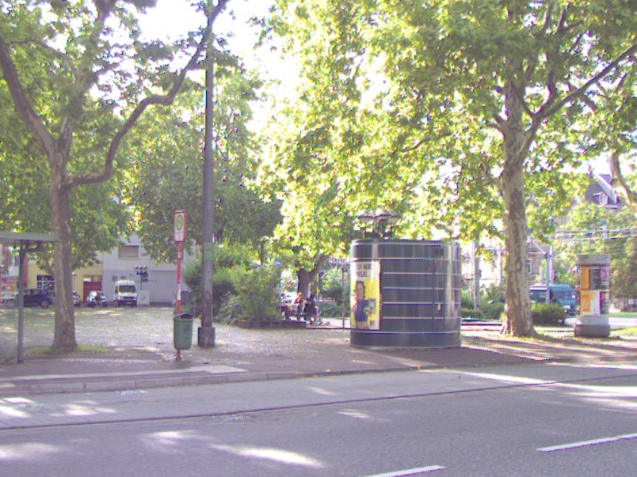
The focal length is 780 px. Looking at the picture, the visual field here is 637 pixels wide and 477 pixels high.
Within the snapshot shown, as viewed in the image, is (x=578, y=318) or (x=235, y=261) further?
(x=235, y=261)

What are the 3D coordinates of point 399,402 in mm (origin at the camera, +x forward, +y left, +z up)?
(11537, -1115, -2260)

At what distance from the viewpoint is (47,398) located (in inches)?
419

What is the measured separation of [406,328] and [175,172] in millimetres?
49708

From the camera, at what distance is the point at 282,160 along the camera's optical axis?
84.3 ft

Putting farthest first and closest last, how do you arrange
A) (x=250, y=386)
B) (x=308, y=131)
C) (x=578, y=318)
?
1. (x=578, y=318)
2. (x=308, y=131)
3. (x=250, y=386)

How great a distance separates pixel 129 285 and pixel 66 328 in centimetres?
5719

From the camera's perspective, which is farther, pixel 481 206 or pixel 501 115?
pixel 481 206

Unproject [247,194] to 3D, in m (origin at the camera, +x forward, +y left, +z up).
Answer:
(67.74, 6.23, 3.64)

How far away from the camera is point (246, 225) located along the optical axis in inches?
2672

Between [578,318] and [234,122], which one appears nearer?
[578,318]

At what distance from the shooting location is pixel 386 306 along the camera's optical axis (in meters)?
20.8

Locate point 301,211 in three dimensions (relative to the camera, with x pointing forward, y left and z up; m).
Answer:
(27.95, 0.69, 0.91)

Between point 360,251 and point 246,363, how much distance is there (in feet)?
21.1

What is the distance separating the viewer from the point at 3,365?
44.0ft

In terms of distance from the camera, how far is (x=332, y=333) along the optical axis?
2376 cm

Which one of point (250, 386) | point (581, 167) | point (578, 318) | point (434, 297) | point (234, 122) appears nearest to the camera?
point (250, 386)

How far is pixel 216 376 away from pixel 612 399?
636 centimetres

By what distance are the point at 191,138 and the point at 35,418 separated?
190 ft

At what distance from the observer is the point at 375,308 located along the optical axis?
68.2 feet

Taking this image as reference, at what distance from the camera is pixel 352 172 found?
98.8 ft

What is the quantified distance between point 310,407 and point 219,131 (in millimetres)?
58387

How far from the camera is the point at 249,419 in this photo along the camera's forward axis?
9.44 metres
